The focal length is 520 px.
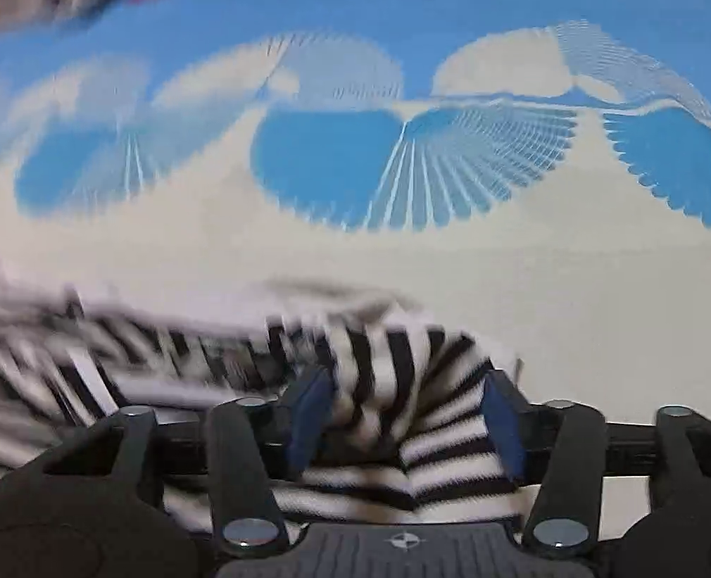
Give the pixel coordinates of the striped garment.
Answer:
(398,383)

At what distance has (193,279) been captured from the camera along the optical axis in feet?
1.080

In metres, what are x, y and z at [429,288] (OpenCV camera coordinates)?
(0.042, 0.000, 0.304)

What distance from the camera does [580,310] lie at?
0.276m

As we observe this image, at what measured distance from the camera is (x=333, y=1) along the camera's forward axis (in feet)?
2.052

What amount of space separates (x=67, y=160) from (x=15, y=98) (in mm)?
293

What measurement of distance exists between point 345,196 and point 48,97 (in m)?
0.509

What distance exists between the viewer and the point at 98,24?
75.8 cm

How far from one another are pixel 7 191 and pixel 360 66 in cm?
39.4

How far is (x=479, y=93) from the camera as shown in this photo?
42.7cm

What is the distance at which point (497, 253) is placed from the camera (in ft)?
1.024

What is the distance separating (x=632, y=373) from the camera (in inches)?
9.65

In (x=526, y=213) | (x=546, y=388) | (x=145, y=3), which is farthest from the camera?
(x=145, y=3)

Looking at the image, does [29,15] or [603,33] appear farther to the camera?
[29,15]

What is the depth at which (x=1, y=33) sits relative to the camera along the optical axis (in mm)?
850

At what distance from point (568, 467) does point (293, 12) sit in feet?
2.240

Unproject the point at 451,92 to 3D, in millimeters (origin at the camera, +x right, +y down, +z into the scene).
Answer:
(82, -172, 434)

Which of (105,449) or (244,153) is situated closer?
(105,449)
